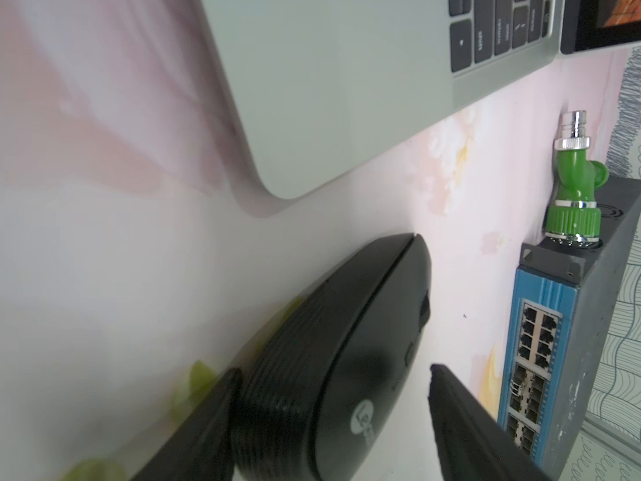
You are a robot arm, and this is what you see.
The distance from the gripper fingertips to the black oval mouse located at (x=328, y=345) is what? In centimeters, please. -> 2.1
